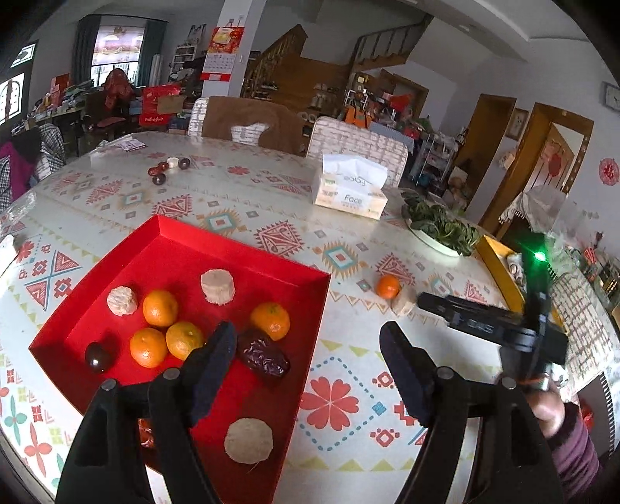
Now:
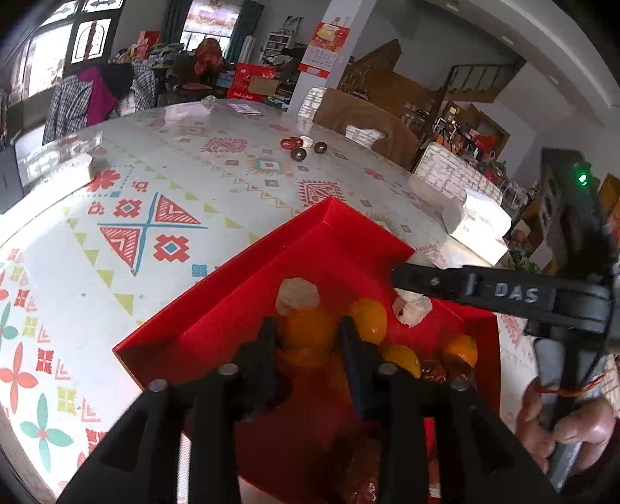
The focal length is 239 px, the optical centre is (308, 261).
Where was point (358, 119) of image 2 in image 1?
[241, 118]
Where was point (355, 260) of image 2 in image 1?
[179, 260]
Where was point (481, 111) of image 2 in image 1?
[395, 74]
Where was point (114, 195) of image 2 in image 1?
[32, 261]
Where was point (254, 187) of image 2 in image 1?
[116, 223]
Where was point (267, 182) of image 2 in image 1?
[127, 215]
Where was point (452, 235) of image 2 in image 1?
[317, 203]
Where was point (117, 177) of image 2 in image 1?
[32, 246]
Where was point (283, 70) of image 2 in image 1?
[186, 84]
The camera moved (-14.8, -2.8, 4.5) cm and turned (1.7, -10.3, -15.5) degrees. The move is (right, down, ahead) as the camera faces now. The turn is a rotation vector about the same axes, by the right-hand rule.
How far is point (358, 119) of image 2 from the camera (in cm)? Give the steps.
Same point in image 1: (241, 118)
Lens distortion: too large to triangulate
Depth by eye: about 76.9 cm
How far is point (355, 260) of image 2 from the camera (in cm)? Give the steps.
Same point in image 1: (179, 260)
Lens distortion: too large to triangulate
Depth by eye: about 23.5 cm
